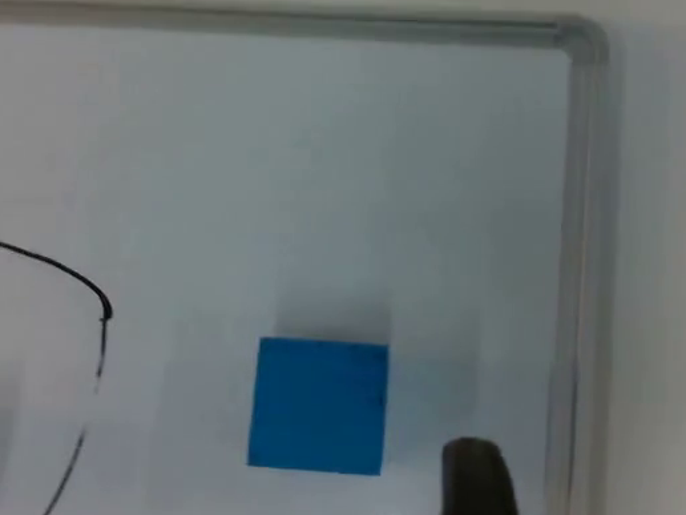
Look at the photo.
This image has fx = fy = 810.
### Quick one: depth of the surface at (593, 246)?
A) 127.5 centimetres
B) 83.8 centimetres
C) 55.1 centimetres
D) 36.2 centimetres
D

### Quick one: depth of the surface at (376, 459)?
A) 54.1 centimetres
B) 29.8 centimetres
B

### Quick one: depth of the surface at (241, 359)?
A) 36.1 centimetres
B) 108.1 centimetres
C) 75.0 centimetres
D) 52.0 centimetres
A

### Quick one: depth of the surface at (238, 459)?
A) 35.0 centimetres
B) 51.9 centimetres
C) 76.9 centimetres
A

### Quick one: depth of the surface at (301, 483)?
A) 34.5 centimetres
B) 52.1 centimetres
A

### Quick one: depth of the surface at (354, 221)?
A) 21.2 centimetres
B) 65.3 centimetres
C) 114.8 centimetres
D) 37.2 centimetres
D

